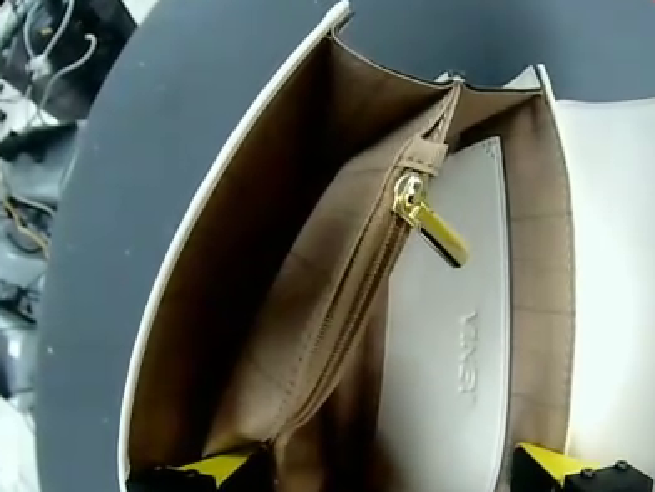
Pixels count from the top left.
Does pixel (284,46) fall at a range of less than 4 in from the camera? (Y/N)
N
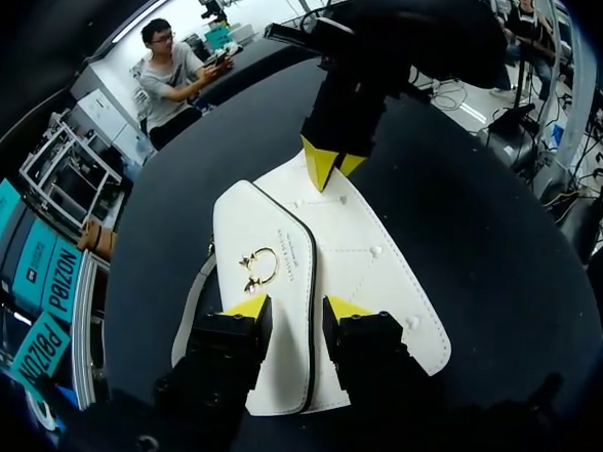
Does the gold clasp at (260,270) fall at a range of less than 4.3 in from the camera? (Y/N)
N
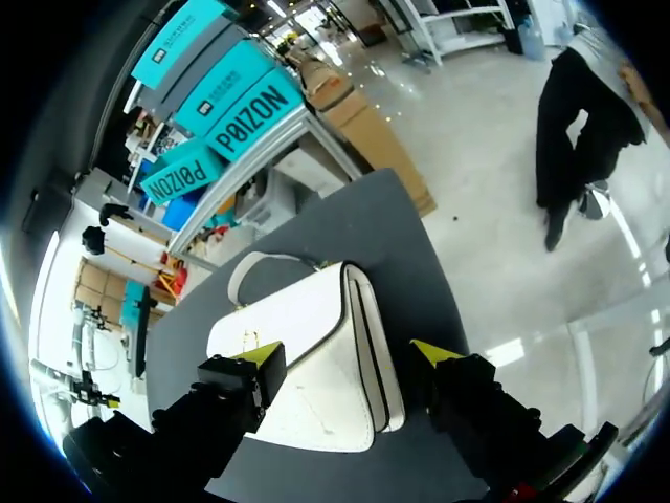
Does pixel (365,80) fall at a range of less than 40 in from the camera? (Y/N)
N
